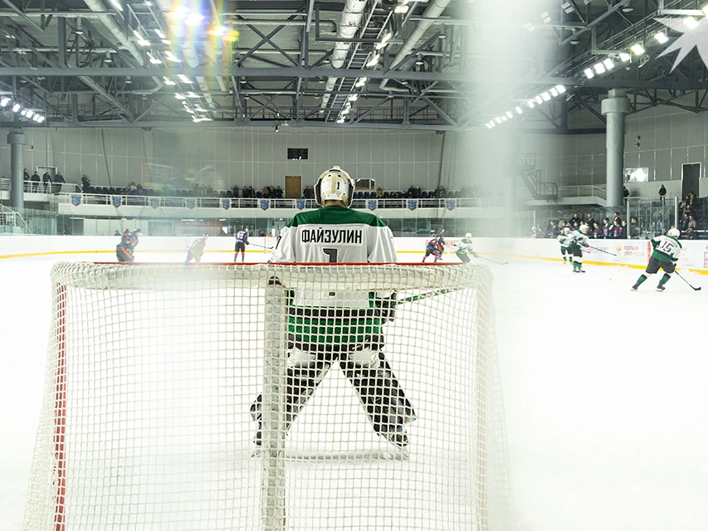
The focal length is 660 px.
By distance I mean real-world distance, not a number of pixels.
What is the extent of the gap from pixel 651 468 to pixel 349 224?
1.66 m

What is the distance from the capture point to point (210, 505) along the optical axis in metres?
2.19

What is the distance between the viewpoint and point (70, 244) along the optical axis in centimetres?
2353

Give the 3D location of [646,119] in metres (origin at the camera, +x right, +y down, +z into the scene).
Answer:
(12.82, -6.38, 29.31)

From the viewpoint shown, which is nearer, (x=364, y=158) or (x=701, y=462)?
(x=701, y=462)

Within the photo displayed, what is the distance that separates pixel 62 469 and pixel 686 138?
30.3 meters

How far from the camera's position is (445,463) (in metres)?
2.69

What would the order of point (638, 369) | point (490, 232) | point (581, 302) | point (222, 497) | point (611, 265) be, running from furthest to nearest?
1. point (611, 265)
2. point (581, 302)
3. point (638, 369)
4. point (222, 497)
5. point (490, 232)

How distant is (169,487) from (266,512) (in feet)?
2.41

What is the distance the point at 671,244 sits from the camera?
33.4ft

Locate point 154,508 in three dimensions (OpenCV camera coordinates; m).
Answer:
(-0.64, 0.78, 2.10)

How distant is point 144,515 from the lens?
191 centimetres

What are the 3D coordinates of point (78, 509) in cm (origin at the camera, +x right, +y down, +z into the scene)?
(-93, 82, 220)

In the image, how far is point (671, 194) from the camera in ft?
92.8

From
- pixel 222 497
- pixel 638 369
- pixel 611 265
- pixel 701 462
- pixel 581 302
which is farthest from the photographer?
pixel 611 265

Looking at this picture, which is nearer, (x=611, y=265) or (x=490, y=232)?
(x=490, y=232)

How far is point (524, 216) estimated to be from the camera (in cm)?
2148

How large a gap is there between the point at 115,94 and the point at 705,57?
18895 millimetres

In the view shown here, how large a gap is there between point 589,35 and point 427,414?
66.6ft

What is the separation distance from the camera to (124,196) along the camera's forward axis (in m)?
28.1

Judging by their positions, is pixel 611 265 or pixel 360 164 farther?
pixel 360 164

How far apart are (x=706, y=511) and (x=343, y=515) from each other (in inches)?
53.2

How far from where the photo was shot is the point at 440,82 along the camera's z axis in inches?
858
